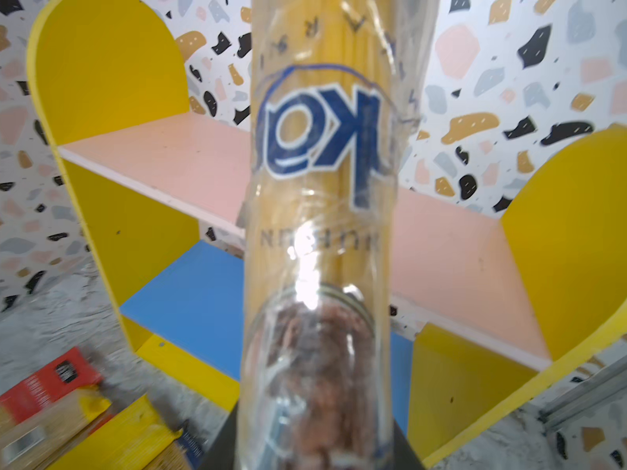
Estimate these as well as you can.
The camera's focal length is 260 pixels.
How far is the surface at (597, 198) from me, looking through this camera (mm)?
202
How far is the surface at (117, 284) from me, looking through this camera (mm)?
420
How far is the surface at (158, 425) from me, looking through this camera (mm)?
415
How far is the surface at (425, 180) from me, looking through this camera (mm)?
467
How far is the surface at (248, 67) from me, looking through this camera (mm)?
463
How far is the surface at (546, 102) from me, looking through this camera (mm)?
366
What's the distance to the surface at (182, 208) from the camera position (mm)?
253
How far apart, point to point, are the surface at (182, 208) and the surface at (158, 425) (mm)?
367
